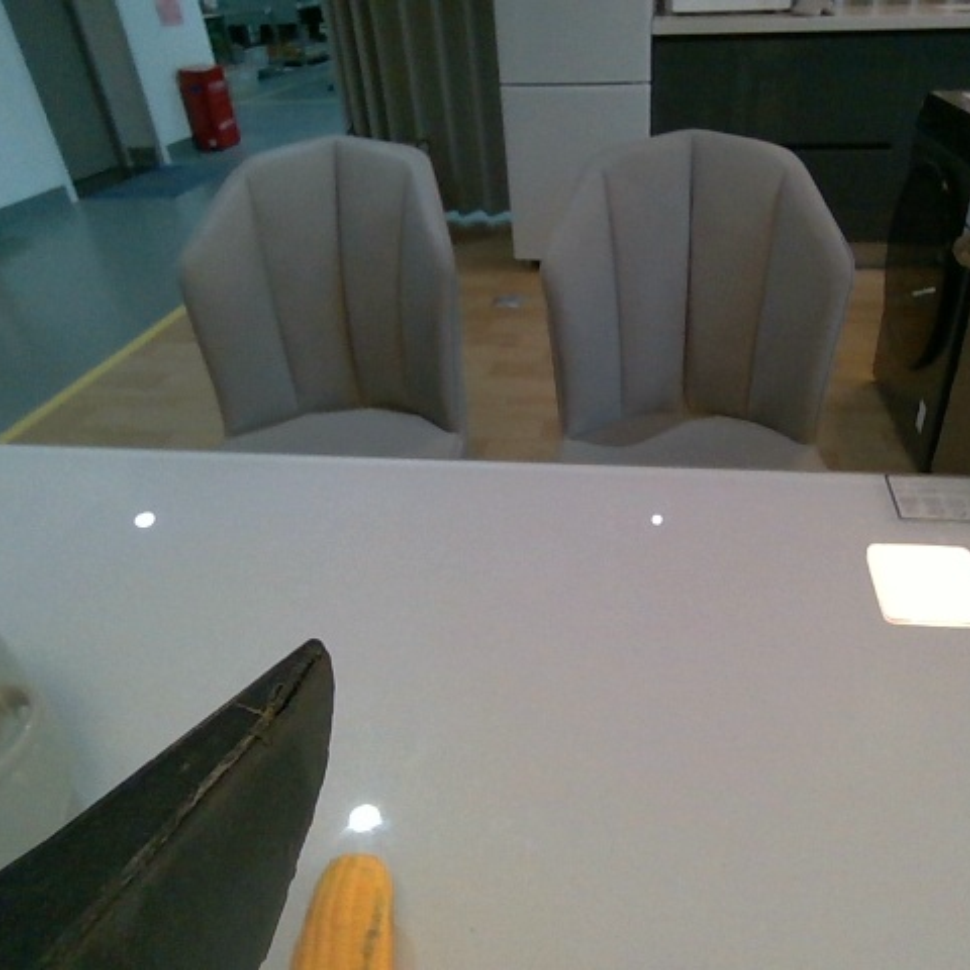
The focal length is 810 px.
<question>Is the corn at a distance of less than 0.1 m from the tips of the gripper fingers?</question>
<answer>No.</answer>
